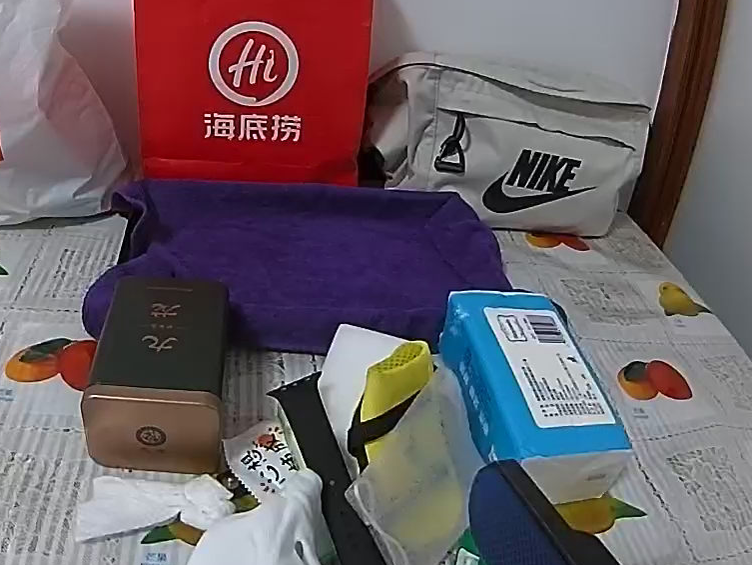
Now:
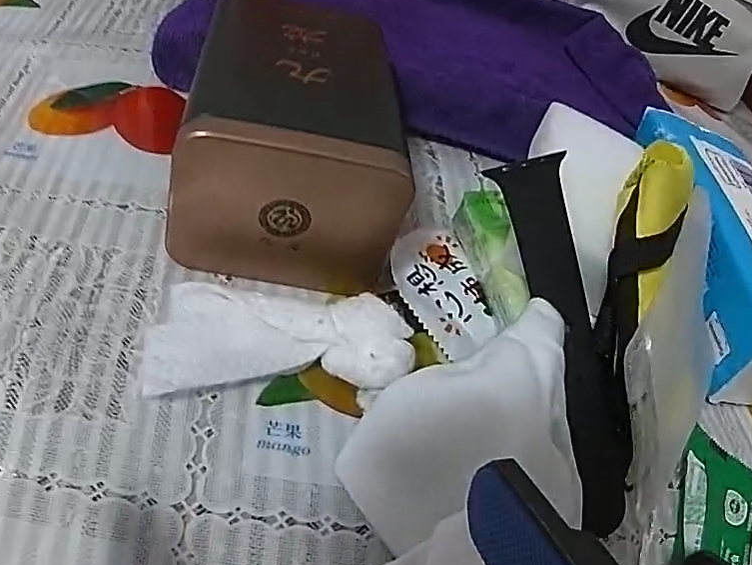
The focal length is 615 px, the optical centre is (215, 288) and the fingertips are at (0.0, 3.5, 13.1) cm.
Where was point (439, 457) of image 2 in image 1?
out of view
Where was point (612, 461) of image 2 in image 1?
[371, 562]
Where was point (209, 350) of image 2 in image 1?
[113, 515]
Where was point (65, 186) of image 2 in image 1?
[31, 419]
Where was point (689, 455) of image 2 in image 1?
[459, 551]
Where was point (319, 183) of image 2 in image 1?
[166, 416]
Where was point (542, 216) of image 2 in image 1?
[309, 416]
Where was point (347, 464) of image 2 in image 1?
out of view
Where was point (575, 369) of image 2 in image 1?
[338, 506]
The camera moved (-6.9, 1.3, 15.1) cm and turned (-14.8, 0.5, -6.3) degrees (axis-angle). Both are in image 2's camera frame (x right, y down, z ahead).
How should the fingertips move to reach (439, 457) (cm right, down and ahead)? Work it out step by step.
In image 1: out of view, so can't triangulate
Estimated depth ≈ 16.2 cm
Right of the camera ≈ 6.4 cm
Down from the camera ≈ 4.8 cm
Offset = (right, down, depth) − fingertips = (6.4, 4.8, 16.2) − (0.0, 3.5, 13.1) = (6.4, 1.3, 3.1) cm
Between the fingers? no
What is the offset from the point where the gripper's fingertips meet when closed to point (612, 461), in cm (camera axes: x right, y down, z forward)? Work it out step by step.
In image 1: (371, 562)
Lens distortion: too large to triangulate
Estimated depth ≈ 17.3 cm
Right of the camera ≈ 13.6 cm
Down from the camera ≈ 5.9 cm
Offset = (right, down, depth) − fingertips = (13.6, 5.9, 17.3) − (0.0, 3.5, 13.1) = (13.6, 2.4, 4.2) cm
Between the fingers? no
